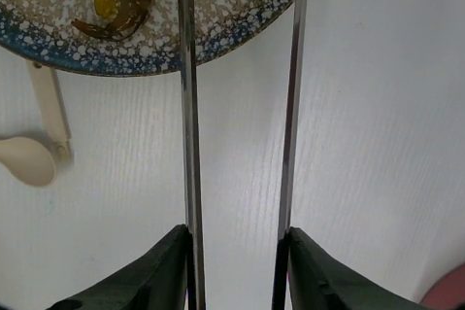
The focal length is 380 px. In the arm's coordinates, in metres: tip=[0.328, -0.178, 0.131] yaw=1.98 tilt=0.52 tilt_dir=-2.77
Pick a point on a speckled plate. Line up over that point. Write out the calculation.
Speckled plate: at (22, 8)
Going straight down, the gripper lands at: (238, 156)
Gap right in the picture ≈ -0.129 m
Gap up in the picture ≈ 0.092 m
Picture right, in the arm's axes = (cos(yaw), sin(yaw)) = (cos(1.98), sin(1.98)) = (-0.398, 0.917)
Picture up, in the arm's axes = (-sin(yaw), cos(yaw)) = (-0.917, -0.398)
Move = gap right × picture right + gap up × picture up = -0.129 × (-0.398, 0.917) + 0.092 × (-0.917, -0.398) = (-0.033, -0.155) m
Goal = tip + move = (0.328, -0.178) + (-0.033, -0.155) = (0.295, -0.333) m
Length of the move = √((-0.033)² + (-0.155)²) = 0.158 m
Lined up already (within 0.02 m)? 0.158 ≥ 0.02, so no
